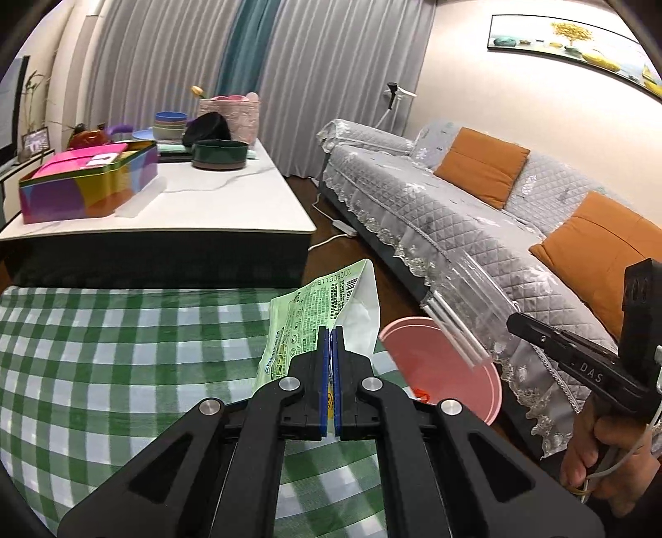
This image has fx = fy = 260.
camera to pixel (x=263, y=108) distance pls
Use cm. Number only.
169.6

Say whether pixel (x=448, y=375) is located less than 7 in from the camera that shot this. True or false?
false

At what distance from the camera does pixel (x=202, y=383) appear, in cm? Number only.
22.2

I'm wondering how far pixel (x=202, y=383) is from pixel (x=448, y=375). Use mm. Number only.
460

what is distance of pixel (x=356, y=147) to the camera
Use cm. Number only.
153.5

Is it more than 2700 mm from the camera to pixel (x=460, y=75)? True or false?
false

